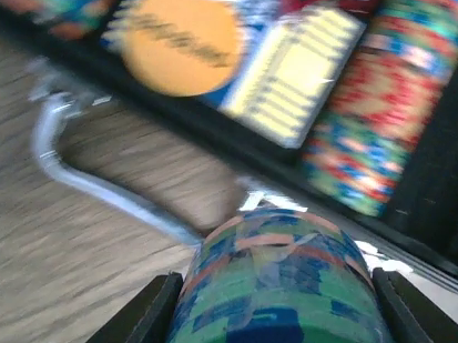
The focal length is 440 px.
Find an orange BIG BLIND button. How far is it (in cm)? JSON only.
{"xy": [181, 37], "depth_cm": 17.8}
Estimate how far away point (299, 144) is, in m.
0.190
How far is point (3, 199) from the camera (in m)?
0.189
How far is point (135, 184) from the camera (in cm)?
20.0
